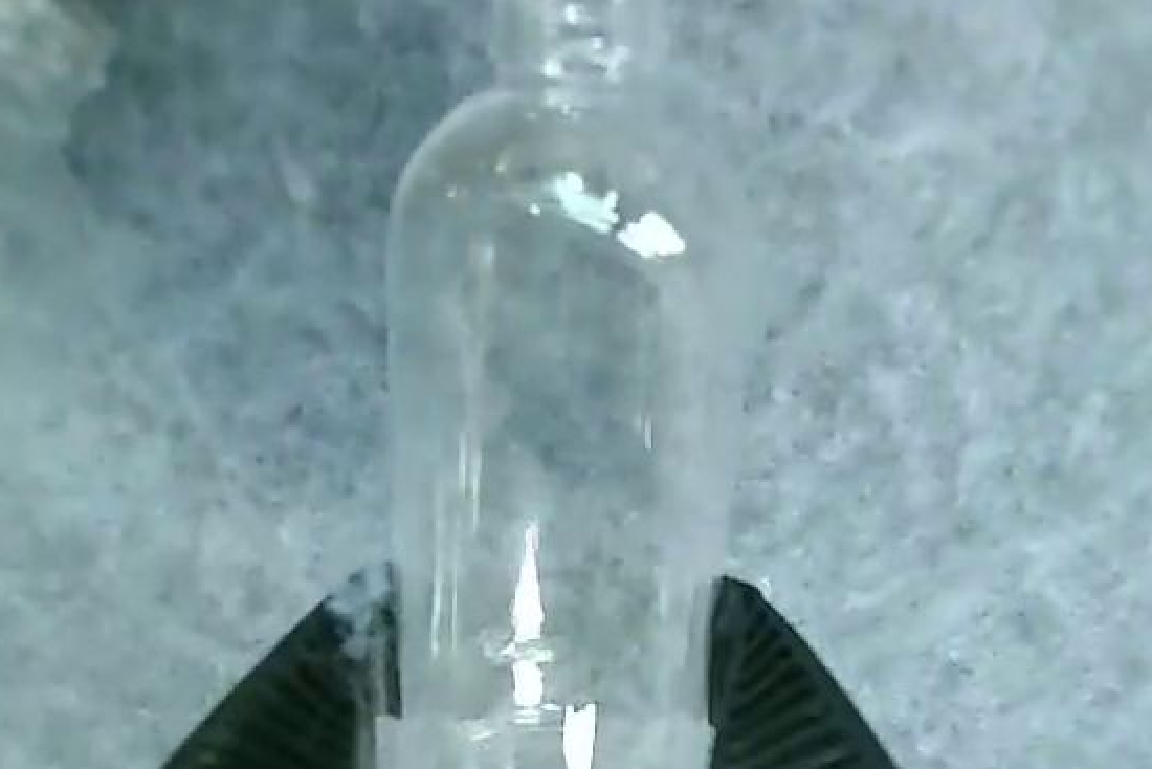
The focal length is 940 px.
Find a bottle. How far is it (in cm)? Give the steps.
Position in the image: (568, 332)
Edge pixels: (389, 429), (733, 431)
Size in the image = √((733 - 389)² + (431 - 429)²) = 344 px
Real size ≈ 4.7 cm
Distance from the camera = focal length · real size / size in the image = 940 · 4.7 / 344 = 12.8 cm
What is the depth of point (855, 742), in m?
0.092
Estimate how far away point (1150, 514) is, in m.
0.144
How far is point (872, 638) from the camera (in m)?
0.146
